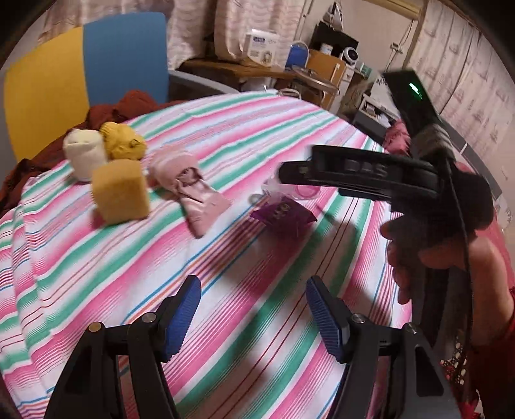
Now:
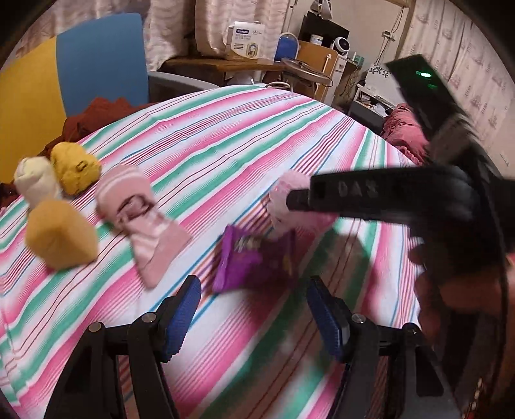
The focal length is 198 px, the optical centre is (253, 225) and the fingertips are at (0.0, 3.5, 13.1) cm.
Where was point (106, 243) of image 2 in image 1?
[157, 204]
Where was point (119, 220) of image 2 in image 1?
[175, 185]
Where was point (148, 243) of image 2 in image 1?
[198, 204]
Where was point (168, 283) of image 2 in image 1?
[212, 235]
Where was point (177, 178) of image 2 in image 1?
[214, 162]
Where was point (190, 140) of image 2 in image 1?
[221, 135]
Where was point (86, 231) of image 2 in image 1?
[145, 192]
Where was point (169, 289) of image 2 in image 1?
[212, 240]
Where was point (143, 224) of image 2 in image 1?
[193, 191]
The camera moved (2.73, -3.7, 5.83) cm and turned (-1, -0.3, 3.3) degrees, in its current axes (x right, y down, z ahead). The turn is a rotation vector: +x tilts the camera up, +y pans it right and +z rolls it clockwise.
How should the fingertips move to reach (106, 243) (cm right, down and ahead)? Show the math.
In image 1: (157, 204)
Lens distortion: too large to triangulate
Estimated depth ~ 14.6 cm
Right of the camera ~ -13.5 cm
Down from the camera ~ 1.6 cm
Offset = (right, down, depth) - fingertips = (-13.5, 1.6, 14.6) - (0.0, 3.5, 13.1) = (-13.5, -1.9, 1.5) cm
Between the fingers? no
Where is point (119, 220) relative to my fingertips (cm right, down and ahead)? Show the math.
In image 1: (175, 185)
Lens distortion: too large to triangulate
Estimated depth ~ 13.8 cm
Right of the camera ~ -11.2 cm
Down from the camera ~ -0.4 cm
Offset = (right, down, depth) - fingertips = (-11.2, -0.4, 13.8) - (0.0, 3.5, 13.1) = (-11.2, -3.9, 0.7) cm
Between the fingers? no
